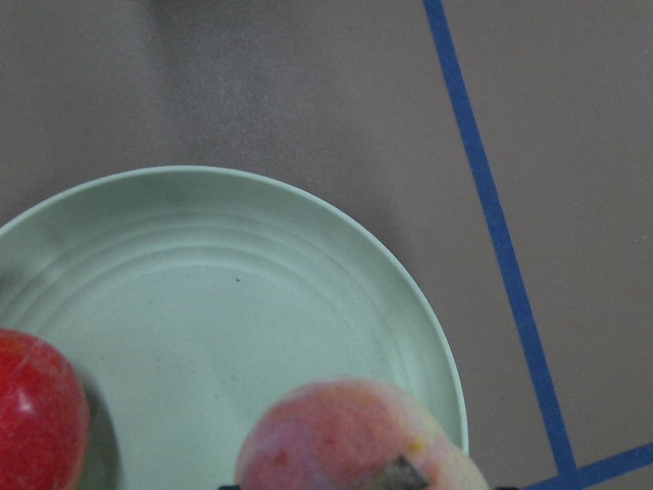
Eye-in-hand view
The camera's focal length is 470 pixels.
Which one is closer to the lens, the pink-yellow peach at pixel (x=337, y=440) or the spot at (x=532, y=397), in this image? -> pink-yellow peach at pixel (x=337, y=440)
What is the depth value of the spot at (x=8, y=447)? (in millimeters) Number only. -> 140
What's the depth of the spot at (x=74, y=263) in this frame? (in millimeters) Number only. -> 204
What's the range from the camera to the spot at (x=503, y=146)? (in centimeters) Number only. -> 24.4
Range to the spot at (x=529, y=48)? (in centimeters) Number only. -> 25.2
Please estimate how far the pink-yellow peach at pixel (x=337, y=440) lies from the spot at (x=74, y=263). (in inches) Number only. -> 5.3
